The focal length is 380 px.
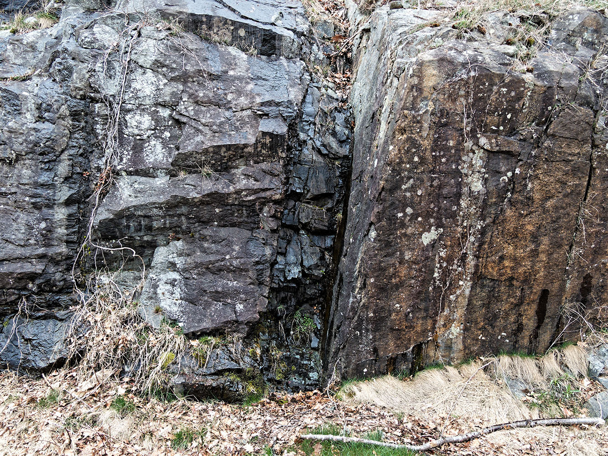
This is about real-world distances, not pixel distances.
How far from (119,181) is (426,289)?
3938 millimetres

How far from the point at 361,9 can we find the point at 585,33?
3.30 metres

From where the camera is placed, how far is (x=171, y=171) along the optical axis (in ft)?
15.8

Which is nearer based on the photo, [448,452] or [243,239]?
[448,452]

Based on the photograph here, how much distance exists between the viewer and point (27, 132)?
15.1 feet

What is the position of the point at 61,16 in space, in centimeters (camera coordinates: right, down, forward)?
(-351, -306, 551)

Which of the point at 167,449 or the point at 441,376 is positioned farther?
the point at 441,376

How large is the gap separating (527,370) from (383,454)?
2.10 m

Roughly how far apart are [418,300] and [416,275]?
0.30m

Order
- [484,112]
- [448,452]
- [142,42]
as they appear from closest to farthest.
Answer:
1. [448,452]
2. [484,112]
3. [142,42]

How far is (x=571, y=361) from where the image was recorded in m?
4.39

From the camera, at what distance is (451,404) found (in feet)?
13.4

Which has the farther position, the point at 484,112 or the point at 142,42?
the point at 142,42

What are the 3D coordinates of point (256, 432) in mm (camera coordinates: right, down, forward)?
(-470, 2022, 3773)

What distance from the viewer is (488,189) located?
13.9 feet

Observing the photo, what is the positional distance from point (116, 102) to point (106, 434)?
380cm

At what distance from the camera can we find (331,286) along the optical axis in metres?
5.00

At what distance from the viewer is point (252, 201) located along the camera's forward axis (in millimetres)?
4863

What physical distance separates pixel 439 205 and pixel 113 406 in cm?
404

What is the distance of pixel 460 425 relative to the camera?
3.85 m

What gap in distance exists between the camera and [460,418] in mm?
3941

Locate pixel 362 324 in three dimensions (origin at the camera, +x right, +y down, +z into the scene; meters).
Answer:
(0.68, 1.12, 4.38)

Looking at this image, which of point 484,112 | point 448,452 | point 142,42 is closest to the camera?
point 448,452
